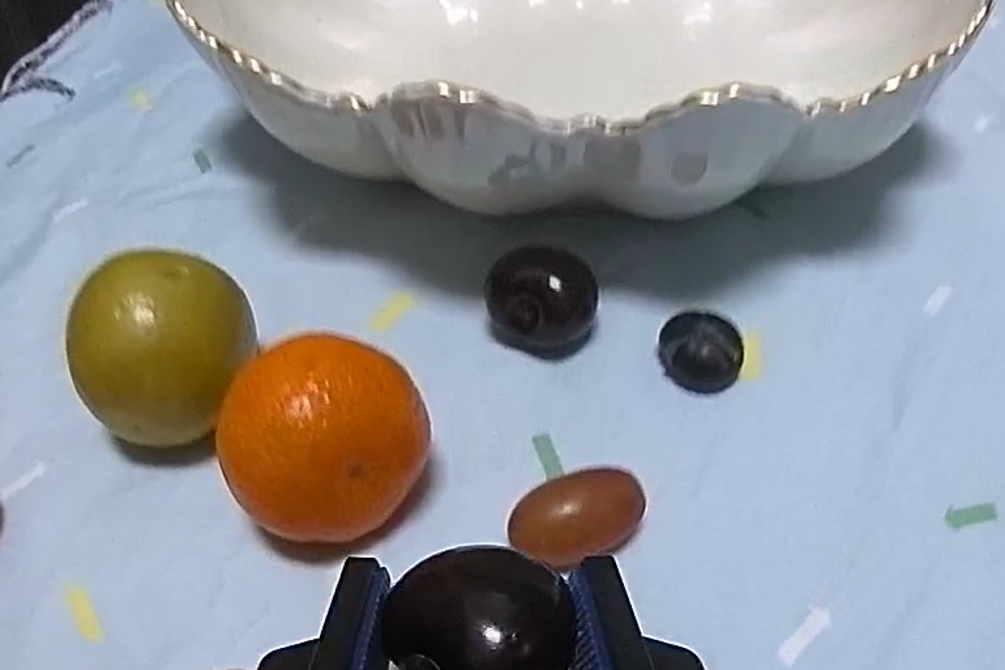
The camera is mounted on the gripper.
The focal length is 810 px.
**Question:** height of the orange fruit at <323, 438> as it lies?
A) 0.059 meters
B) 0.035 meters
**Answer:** B

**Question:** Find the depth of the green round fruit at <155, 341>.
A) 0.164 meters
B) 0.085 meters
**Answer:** A

